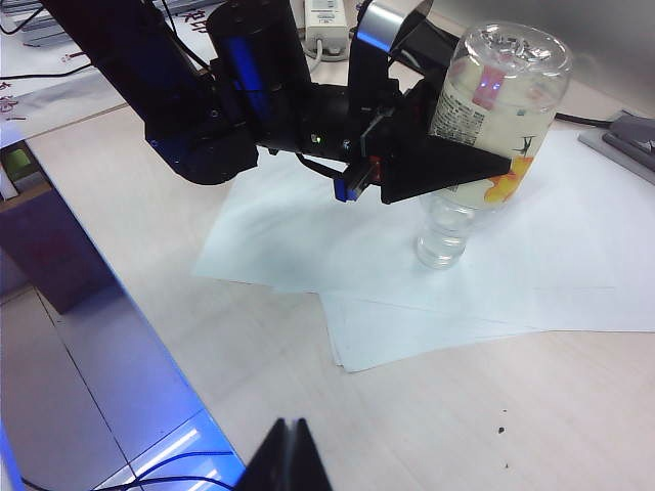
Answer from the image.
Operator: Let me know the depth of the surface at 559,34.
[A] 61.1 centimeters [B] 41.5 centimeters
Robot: [A] 61.1 centimeters
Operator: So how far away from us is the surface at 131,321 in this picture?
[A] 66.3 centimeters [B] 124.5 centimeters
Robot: [B] 124.5 centimeters
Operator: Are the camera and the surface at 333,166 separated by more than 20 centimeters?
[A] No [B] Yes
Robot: [B] Yes
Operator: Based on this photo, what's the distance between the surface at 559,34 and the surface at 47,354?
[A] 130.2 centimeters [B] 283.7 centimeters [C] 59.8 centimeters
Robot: [A] 130.2 centimeters
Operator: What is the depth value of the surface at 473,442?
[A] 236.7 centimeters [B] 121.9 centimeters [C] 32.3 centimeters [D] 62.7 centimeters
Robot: [C] 32.3 centimeters
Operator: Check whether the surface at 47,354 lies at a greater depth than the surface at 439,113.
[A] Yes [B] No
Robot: [A] Yes
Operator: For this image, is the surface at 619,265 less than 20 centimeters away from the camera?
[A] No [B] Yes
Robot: [A] No
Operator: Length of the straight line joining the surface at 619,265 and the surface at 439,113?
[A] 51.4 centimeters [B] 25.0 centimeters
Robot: [B] 25.0 centimeters
